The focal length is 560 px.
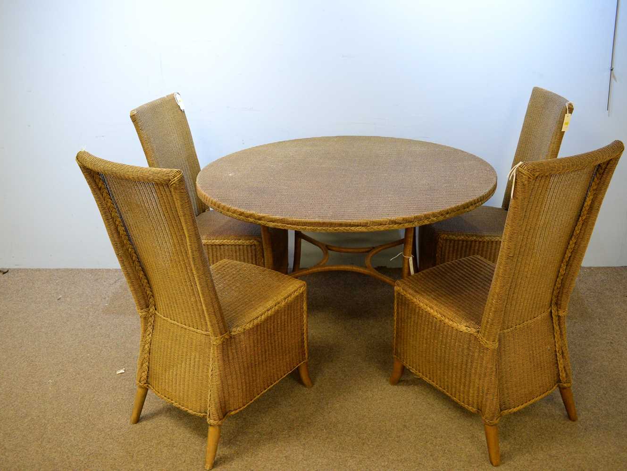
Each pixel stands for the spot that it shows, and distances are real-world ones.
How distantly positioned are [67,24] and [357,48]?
4.20 feet

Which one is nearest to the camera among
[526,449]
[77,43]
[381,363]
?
[526,449]

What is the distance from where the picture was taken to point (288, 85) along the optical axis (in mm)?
2535

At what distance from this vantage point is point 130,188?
141 centimetres

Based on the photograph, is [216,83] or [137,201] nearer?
[137,201]

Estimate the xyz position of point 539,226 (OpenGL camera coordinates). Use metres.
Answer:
(0.57, 0.02, -1.40)

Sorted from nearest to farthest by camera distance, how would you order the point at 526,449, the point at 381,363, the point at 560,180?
the point at 560,180 → the point at 526,449 → the point at 381,363

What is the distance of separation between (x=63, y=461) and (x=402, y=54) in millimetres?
2007

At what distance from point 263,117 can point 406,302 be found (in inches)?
47.9

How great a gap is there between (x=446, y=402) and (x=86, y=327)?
5.02 ft

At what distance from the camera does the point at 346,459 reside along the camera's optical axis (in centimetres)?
170

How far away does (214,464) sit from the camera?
1696mm

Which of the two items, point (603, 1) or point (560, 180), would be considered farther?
point (603, 1)

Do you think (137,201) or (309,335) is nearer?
(137,201)

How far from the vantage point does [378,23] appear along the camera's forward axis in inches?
95.2

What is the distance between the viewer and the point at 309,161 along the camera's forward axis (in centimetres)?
216

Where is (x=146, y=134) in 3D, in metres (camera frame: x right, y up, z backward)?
(-0.63, 0.38, -2.16)

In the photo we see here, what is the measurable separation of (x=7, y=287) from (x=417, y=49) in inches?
88.3

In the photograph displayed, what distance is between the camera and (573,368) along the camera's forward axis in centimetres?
205

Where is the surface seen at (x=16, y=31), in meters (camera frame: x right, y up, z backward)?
(-1.31, 0.90, -2.53)

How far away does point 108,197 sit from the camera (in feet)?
4.94

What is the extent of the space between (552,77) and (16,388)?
2.49 meters

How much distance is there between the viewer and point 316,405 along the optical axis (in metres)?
1.92
